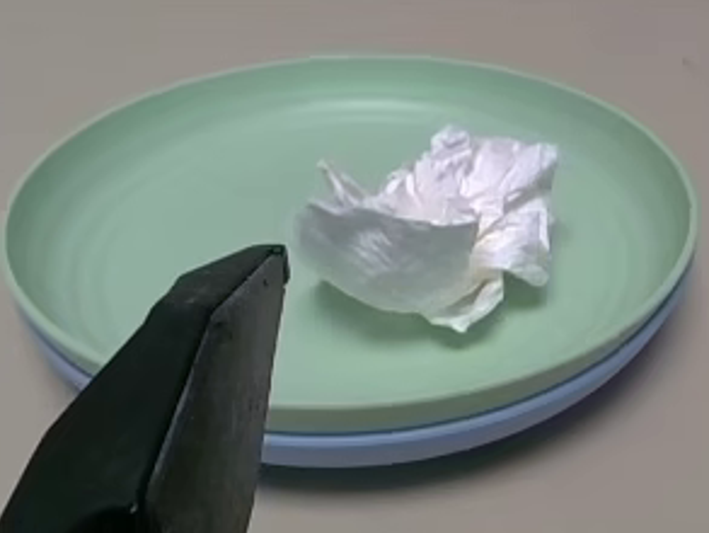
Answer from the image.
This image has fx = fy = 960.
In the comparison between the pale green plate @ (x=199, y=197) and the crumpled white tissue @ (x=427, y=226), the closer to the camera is the crumpled white tissue.
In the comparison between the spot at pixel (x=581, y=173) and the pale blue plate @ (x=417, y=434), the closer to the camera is the pale blue plate @ (x=417, y=434).
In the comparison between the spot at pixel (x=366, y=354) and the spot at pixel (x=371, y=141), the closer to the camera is the spot at pixel (x=366, y=354).
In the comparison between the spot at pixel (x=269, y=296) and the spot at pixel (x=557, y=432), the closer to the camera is the spot at pixel (x=269, y=296).
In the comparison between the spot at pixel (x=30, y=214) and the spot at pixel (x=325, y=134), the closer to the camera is the spot at pixel (x=30, y=214).
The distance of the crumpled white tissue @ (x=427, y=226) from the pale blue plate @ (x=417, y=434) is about 4.8cm.
